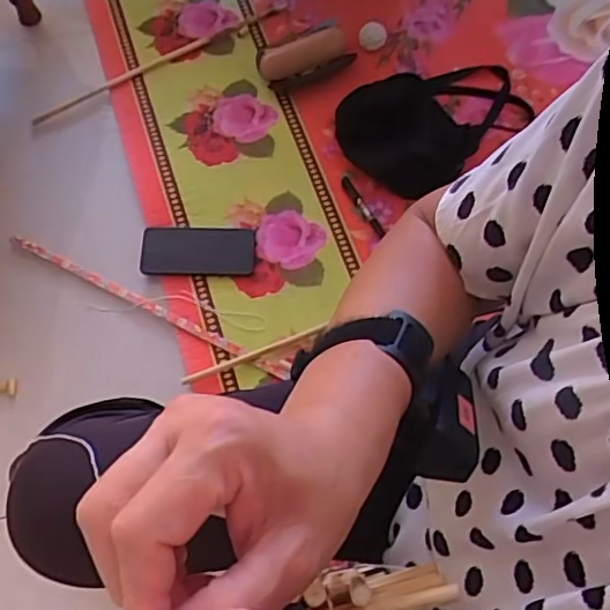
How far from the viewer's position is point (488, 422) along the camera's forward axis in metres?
0.390

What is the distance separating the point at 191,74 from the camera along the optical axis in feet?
3.527

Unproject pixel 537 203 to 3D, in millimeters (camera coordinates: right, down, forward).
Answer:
(120, -52, 333)

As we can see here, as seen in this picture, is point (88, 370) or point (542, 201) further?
point (88, 370)

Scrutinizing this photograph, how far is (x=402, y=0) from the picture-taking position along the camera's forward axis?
1.181 metres

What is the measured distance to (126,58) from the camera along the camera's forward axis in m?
1.075

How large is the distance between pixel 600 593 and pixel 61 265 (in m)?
0.836

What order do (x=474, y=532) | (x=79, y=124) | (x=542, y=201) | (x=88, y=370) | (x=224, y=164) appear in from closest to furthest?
(x=542, y=201)
(x=474, y=532)
(x=88, y=370)
(x=224, y=164)
(x=79, y=124)

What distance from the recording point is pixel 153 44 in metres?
1.090

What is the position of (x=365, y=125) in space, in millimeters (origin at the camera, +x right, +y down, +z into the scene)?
(93, -276, 993)

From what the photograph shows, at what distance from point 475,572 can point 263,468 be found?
0.230 m

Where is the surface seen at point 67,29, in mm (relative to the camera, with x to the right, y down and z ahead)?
(-433, -502, 1176)

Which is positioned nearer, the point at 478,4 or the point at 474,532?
the point at 474,532

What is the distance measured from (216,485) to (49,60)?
1.202 metres

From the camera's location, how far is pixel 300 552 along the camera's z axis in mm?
221

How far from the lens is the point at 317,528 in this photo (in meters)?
0.227

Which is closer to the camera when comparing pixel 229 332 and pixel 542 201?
pixel 542 201

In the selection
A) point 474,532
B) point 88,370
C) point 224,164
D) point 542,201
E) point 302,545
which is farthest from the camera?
point 224,164

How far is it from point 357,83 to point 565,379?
2.804 ft

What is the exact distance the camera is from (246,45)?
3.596 feet

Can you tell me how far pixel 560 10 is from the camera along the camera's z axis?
1179mm

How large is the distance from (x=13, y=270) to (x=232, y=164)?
361 millimetres

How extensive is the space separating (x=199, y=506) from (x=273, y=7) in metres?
1.119
